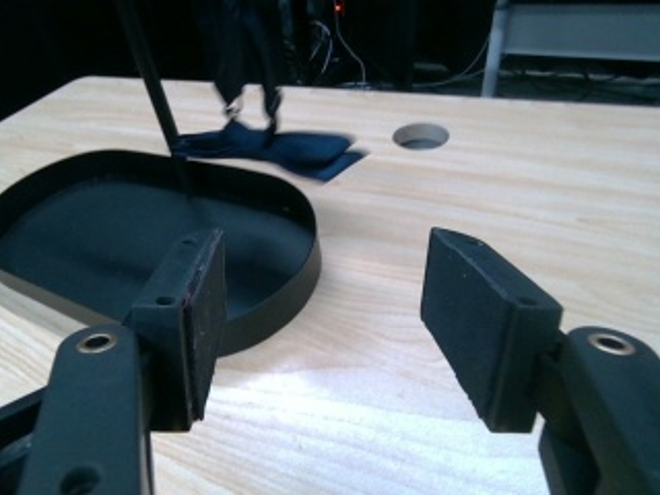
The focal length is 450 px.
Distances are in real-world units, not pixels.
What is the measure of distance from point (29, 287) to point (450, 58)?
194.9 centimetres

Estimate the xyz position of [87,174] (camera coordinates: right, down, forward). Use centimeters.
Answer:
(-23.4, -7.1, 41.2)

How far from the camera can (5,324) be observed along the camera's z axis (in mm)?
292

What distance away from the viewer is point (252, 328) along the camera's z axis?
250 millimetres

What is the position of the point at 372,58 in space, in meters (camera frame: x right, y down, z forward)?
(0.172, -0.782, 1.875)

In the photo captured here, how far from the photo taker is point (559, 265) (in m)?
0.288

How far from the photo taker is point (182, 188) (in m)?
0.384

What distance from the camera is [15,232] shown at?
0.368 meters

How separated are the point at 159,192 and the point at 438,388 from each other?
0.930ft

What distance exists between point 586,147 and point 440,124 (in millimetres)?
120

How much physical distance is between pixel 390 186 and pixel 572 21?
135.1cm

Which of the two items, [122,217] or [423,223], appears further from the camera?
[122,217]

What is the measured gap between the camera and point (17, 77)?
3.611 feet

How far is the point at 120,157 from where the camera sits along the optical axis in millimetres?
400

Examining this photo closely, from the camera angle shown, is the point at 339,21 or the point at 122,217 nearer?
the point at 122,217

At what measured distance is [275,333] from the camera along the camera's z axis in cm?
26.5

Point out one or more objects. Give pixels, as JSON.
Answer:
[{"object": "tray", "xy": [265, 295]}]

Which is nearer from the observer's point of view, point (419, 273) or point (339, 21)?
point (419, 273)
